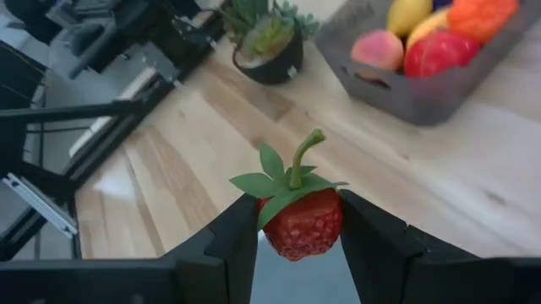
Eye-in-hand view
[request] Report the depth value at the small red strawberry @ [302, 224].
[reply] The small red strawberry @ [302, 224] sits about 8.7 centimeters away.
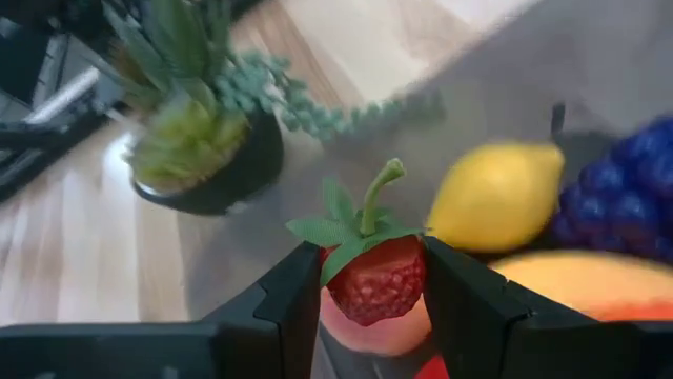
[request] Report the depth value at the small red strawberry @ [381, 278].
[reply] The small red strawberry @ [381, 278] sits about 8.8 centimeters away.
